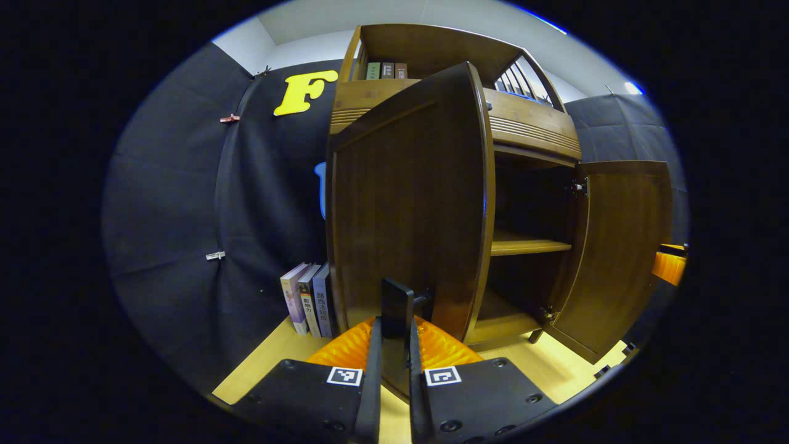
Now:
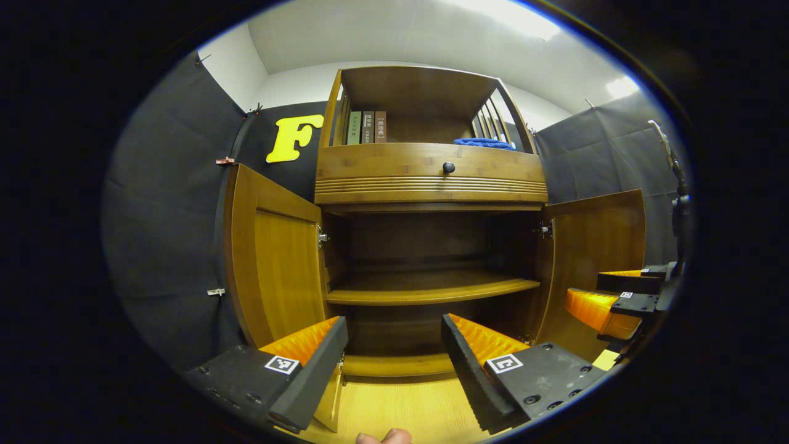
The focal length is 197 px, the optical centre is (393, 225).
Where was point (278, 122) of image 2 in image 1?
[288, 79]
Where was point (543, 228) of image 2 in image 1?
[577, 186]
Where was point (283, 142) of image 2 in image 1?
[292, 96]
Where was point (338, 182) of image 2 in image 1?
[358, 112]
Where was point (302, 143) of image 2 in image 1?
[313, 96]
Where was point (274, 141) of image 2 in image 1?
[283, 96]
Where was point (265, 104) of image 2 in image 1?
[274, 66]
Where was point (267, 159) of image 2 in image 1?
[275, 112]
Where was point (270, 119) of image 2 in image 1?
[279, 78]
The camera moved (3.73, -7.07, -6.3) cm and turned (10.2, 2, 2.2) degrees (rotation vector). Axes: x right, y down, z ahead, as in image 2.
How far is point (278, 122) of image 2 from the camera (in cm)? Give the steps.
Match in image 1: (288, 79)
Lens distortion: too large to triangulate
Estimated depth ≈ 83.6 cm
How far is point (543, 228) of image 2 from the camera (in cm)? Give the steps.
Match in image 1: (577, 186)
Lens distortion: too large to triangulate
Estimated depth ≈ 38.4 cm
